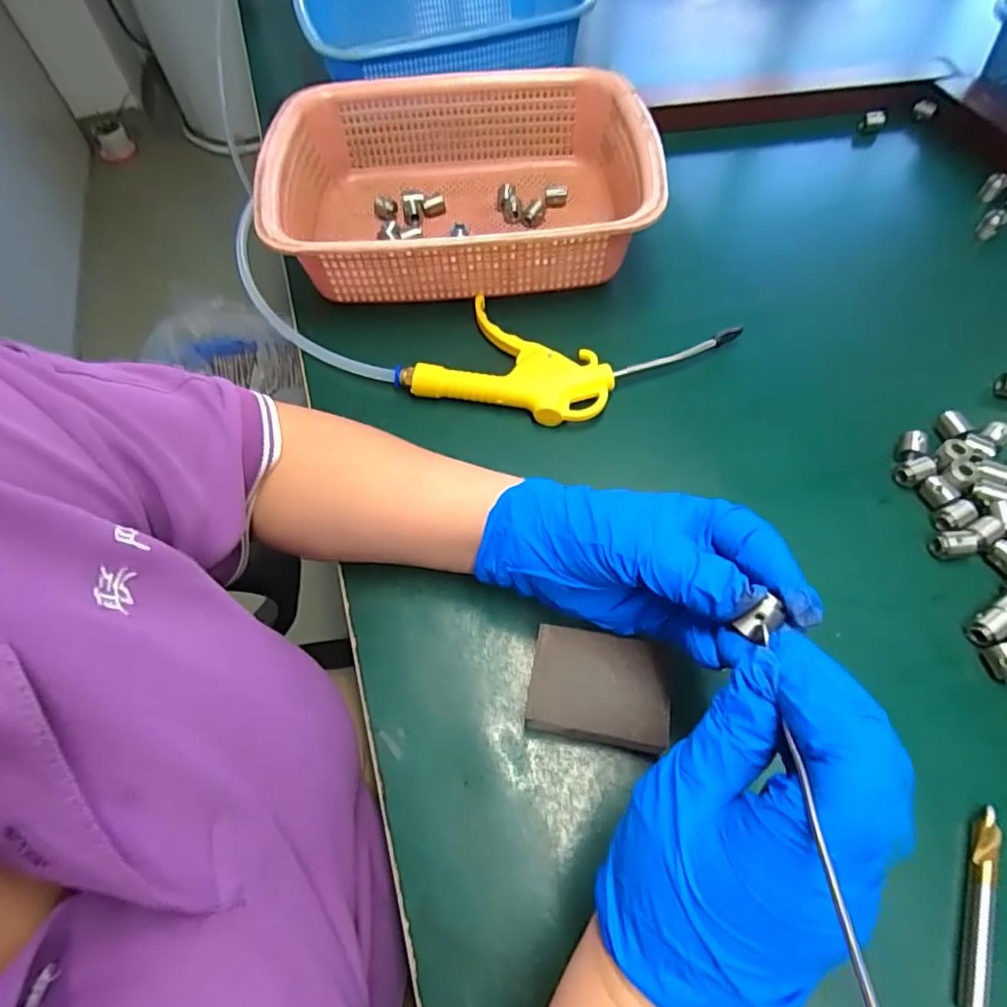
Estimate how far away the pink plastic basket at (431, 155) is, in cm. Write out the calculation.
Opposite edges: (251, 201), (666, 170)
Real size: about 34.0 cm
Size in the image = sqrt((666 - 251)^2 + (201 - 170)^2) = 416 px
Focal length: about 590 px
Distance from the camera = focal length * real size / size in the image = 590 * 34.0 / 416 = 48.2 cm
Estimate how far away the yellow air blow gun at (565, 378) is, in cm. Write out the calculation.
Opposite edges: (398, 383), (740, 328)
Real size: about 24.9 cm
Size in the image = sqrt((740 - 398)^2 + (383 - 328)^2) = 346 px
Distance from the camera = focal length * real size / size in the image = 590 * 24.9 / 346 = 42.5 cm
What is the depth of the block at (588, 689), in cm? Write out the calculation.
Opposite edges: (529, 681), (670, 708)
Real size: about 7.3 cm
Size in the image = sqrt((670 - 529)^2 + (708 - 681)^2) = 144 px
Distance from the camera = focal length * real size / size in the image = 590 * 7.3 / 144 = 29.9 cm
